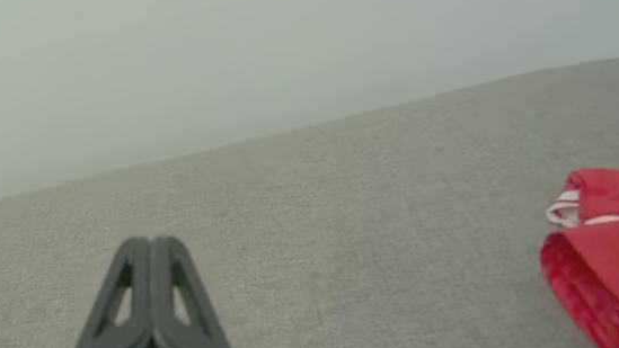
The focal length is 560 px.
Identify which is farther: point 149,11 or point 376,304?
point 149,11

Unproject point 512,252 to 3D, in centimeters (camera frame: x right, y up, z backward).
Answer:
(10.0, -4.1, -31.9)

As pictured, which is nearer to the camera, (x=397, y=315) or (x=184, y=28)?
(x=397, y=315)

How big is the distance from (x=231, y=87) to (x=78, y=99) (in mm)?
178

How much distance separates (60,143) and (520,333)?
21.20 inches

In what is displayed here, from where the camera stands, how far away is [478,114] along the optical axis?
0.458 m

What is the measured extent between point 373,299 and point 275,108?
390 mm

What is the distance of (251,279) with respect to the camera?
1.044 feet

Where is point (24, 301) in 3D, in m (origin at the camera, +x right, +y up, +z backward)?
(-0.183, -0.083, -0.325)

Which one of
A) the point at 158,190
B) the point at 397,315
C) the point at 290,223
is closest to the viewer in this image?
the point at 397,315

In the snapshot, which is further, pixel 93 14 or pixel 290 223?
pixel 93 14

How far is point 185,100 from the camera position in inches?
24.82

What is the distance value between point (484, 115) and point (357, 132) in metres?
0.087

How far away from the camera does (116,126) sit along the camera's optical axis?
630mm

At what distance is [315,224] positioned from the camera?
359 millimetres

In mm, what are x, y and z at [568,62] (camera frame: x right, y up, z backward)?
(261, 114, -683)

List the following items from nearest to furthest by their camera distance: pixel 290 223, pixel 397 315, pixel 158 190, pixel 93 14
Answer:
pixel 397 315, pixel 290 223, pixel 158 190, pixel 93 14

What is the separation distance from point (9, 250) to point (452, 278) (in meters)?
0.309

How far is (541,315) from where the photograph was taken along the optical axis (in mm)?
282

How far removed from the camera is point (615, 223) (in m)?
0.293

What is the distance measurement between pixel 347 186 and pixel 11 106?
0.433m

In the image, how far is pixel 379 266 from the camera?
12.55 inches

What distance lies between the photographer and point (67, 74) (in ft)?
1.942
